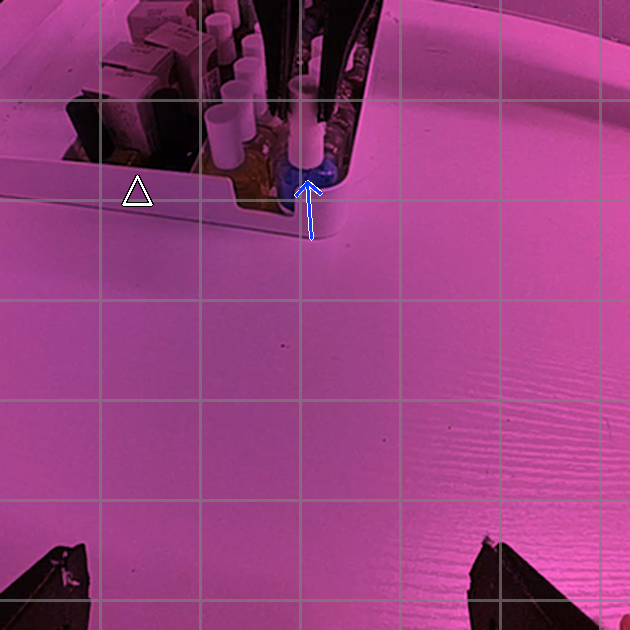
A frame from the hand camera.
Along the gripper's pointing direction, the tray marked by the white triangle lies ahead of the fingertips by 220 millimeters.
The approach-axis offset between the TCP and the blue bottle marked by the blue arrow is 198 millimeters.
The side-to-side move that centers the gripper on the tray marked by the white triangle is 78 millimeters to the left.
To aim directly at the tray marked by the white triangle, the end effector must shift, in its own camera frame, up.
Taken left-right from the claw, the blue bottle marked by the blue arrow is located 12 millimeters to the right.
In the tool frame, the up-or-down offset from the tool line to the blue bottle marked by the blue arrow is 28 millimeters up.
